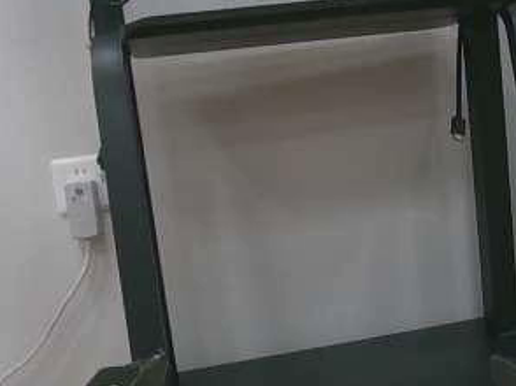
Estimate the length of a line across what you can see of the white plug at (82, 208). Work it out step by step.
Real size: about 8.4 cm
Edges: (79, 182), (87, 237)
Size in the image = sqrt((87 - 79)^2 + (237 - 182)^2) = 56 px
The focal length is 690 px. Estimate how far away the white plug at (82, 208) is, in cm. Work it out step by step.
Distance from the camera = focal length * real size / size in the image = 690 * 8.4 / 56 = 103.5 cm
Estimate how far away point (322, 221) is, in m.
1.118
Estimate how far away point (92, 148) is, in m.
1.043
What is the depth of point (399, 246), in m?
1.143
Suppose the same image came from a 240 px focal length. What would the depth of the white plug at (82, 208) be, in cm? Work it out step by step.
Distance from the camera = focal length * real size / size in the image = 240 * 8.4 / 56 = 36.0 cm
